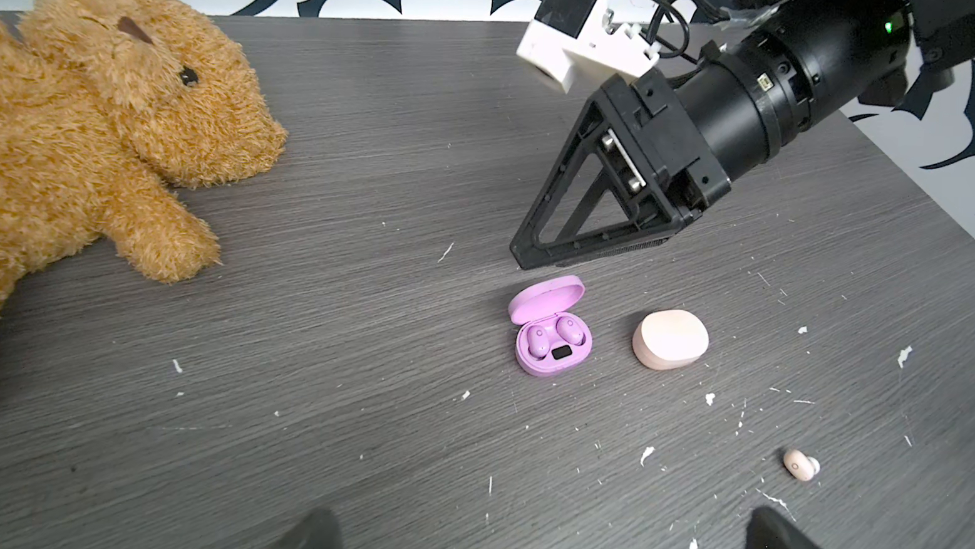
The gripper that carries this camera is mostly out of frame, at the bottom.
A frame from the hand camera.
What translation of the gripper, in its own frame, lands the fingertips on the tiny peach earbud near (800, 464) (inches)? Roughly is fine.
right: 8, then down: 6, then forward: 6
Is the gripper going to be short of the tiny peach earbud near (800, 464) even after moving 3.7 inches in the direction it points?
Yes
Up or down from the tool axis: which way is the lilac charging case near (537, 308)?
down
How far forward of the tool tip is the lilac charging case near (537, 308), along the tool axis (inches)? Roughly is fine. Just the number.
8
